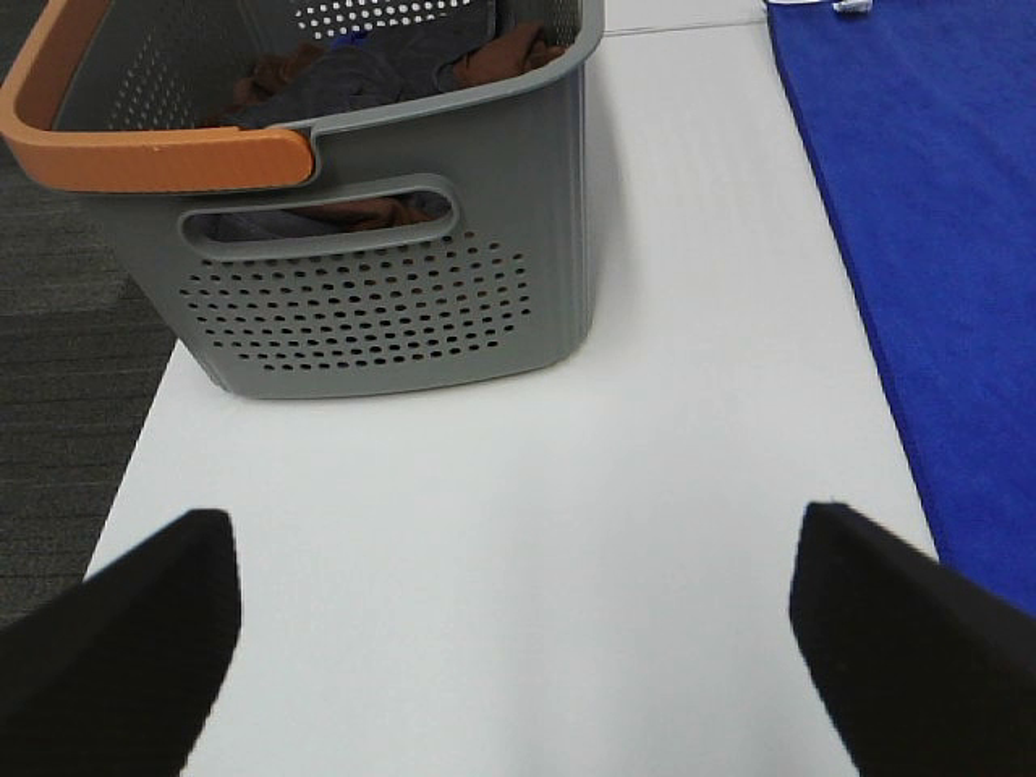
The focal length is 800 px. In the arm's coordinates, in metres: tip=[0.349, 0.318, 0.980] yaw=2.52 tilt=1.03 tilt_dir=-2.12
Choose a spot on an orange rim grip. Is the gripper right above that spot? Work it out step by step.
Orange rim grip: pixel (154, 154)
Spot straight below the gripper: below the image
Error right in the image: about -0.150 m
Error up in the image: about 0.208 m
Image right, in the arm's axes = (cos(yaw), sin(yaw)) = (cos(2.52), sin(2.52)) = (-0.813, 0.582)
Image up, in the arm's axes = (-sin(yaw), cos(yaw)) = (-0.582, -0.813)
Move = error right * image right + error up * image up = -0.150 * (-0.813, 0.582) + 0.208 * (-0.582, -0.813) = (0.001, -0.256) m
New position = tip + move = (0.349, 0.318) + (0.001, -0.256) = (0.350, 0.062) m
Length of the move = sqrt(0.001^2 + (-0.256)^2) = 0.256 m
Lined up (within 0.02 m)? 0.256 >= 0.02, so no
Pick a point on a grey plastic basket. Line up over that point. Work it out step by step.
Grey plastic basket: pixel (390, 275)
Spot straight below the gripper: below the image
Error right in the image: about -0.077 m
Error up in the image: about 0.221 m
Image right, in the arm's axes = (cos(yaw), sin(yaw)) = (cos(2.52), sin(2.52)) = (-0.813, 0.582)
Image up, in the arm's axes = (-sin(yaw), cos(yaw)) = (-0.582, -0.813)
Move = error right * image right + error up * image up = -0.077 * (-0.813, 0.582) + 0.221 * (-0.582, -0.813) = (-0.066, -0.224) m
New position = tip + move = (0.349, 0.318) + (-0.066, -0.224) = (0.283, 0.094) m
Length of the move = sqrt((-0.066)^2 + (-0.224)^2) = 0.234 m
Lined up before the move (within 0.02 m)? 0.234 >= 0.02, so no
